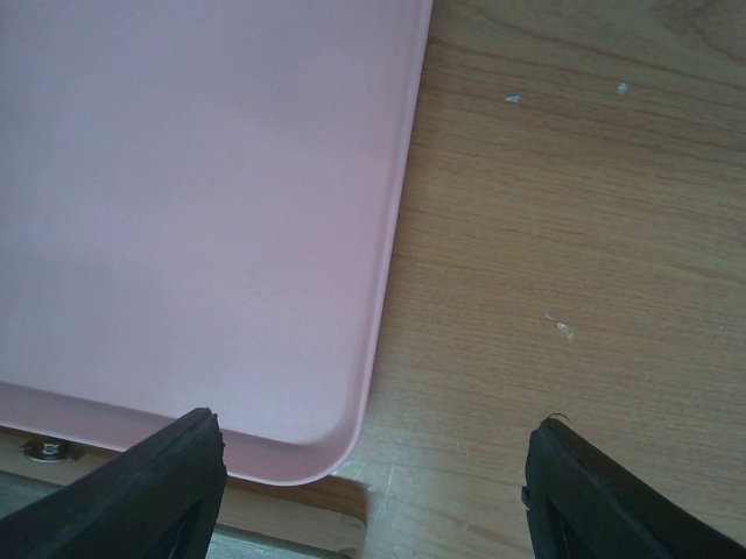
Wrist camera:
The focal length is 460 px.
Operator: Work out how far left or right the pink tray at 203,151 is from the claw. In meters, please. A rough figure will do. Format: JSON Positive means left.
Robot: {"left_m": 0.07}
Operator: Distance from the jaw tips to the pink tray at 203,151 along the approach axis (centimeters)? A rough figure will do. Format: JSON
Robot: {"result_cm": 10}
